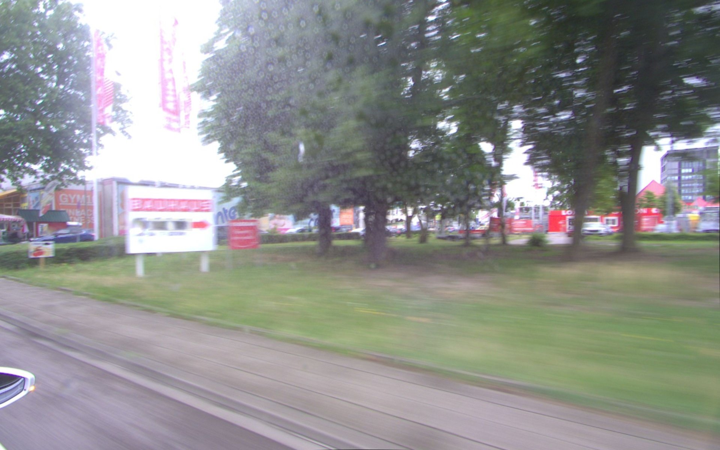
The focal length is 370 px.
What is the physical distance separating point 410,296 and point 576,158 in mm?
8081

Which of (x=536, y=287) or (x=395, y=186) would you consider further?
(x=395, y=186)

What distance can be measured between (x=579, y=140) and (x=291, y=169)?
30.8 ft

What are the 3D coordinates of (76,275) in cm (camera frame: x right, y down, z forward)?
(-820, 120, 1062)

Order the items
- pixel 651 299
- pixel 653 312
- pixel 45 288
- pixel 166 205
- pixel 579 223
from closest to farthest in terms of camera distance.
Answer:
pixel 653 312
pixel 651 299
pixel 45 288
pixel 166 205
pixel 579 223

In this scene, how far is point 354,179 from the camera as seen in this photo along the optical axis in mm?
8639

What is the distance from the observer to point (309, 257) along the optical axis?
16.7m

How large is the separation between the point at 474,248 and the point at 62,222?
116ft

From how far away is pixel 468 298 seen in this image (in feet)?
24.0

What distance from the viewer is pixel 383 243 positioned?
1248 cm

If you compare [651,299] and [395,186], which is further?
[395,186]

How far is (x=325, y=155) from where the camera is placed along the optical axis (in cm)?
902

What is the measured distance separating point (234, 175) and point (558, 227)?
57.6m

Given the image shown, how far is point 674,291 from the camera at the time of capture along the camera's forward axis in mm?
7526

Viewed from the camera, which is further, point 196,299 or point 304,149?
point 304,149

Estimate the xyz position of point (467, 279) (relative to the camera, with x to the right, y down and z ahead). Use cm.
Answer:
(303, 131, 1047)

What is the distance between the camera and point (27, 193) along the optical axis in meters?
42.0

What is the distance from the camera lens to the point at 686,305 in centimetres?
655

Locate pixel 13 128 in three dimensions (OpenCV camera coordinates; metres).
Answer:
(-23.58, -6.76, 25.04)

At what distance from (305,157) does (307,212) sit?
1.53m

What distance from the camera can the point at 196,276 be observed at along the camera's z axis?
424 inches

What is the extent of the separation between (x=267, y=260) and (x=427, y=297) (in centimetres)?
1003

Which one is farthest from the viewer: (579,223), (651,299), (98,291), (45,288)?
(579,223)
